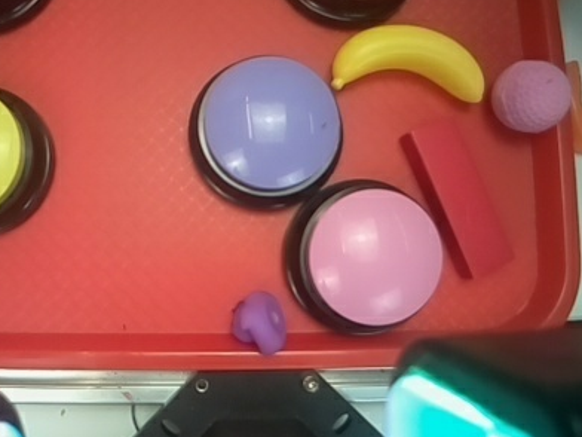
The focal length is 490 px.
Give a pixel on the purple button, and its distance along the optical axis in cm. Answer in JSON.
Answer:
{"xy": [267, 125], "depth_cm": 25.8}

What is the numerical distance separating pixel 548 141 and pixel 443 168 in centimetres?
7.4

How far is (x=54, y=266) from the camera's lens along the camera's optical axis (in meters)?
0.265

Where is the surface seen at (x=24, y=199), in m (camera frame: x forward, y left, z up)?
(0.251, 0.145, 0.011)

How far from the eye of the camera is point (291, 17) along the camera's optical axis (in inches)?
11.93

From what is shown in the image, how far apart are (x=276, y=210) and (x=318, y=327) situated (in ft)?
0.238

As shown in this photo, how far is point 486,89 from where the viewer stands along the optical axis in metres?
0.319

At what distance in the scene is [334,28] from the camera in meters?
0.305

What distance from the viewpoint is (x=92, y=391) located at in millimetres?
263

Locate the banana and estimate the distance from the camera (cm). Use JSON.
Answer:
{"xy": [410, 57], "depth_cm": 28.7}

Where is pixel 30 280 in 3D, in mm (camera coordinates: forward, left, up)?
(261, 148, -35)

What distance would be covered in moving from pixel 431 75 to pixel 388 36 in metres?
0.034

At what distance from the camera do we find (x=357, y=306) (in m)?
0.259

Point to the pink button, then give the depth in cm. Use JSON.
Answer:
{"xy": [373, 257], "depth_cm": 26.2}

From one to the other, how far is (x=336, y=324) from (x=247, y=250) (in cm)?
6.5

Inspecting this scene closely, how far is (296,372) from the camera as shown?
27.3 centimetres

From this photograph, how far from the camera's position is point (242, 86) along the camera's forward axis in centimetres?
25.9
